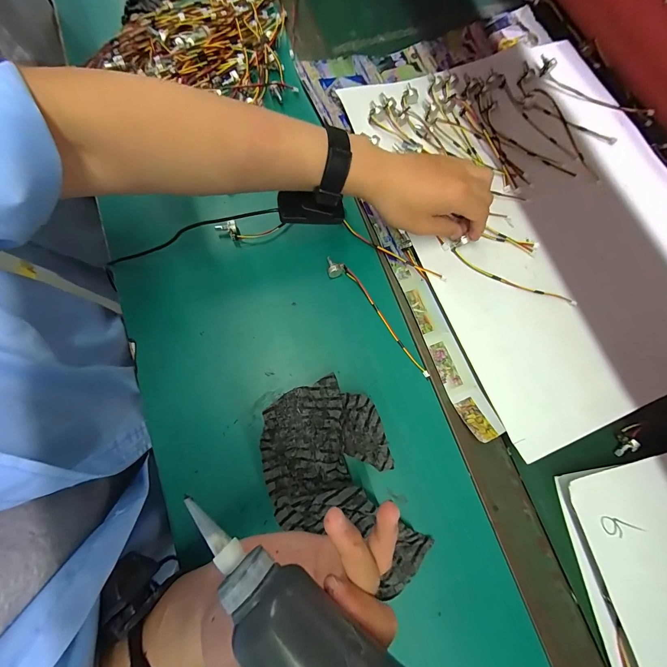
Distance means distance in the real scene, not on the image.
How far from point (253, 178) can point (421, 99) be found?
0.305 meters

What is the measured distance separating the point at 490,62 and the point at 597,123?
0.559 ft

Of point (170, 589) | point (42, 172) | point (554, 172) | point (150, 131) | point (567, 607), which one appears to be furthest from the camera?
point (554, 172)

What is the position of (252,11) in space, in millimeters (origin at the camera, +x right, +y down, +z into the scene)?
(-114, -453, 447)

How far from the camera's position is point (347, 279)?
380 millimetres

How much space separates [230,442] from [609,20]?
73.8 cm

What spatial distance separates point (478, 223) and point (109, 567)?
0.436m

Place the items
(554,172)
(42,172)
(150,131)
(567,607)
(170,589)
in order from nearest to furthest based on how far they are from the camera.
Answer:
1. (42,172)
2. (150,131)
3. (170,589)
4. (567,607)
5. (554,172)

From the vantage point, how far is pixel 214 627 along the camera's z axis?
7.09 inches

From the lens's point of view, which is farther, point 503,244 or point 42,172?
point 503,244

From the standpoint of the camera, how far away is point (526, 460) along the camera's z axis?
319 millimetres

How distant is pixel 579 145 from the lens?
419 mm

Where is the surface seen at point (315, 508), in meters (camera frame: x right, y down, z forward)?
(-0.018, 0.170, 0.308)

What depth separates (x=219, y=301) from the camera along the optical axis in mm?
374

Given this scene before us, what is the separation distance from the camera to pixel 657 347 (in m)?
0.352

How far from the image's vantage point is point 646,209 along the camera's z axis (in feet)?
1.305

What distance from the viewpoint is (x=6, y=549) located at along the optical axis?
18.3 cm

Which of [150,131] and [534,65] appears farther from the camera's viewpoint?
[534,65]

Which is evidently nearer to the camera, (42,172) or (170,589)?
(42,172)

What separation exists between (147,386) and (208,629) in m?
0.242

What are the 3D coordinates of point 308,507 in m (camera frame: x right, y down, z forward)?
(-0.024, 0.167, 0.306)

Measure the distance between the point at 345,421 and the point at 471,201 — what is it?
255 millimetres

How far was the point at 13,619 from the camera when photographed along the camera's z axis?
18.1 centimetres
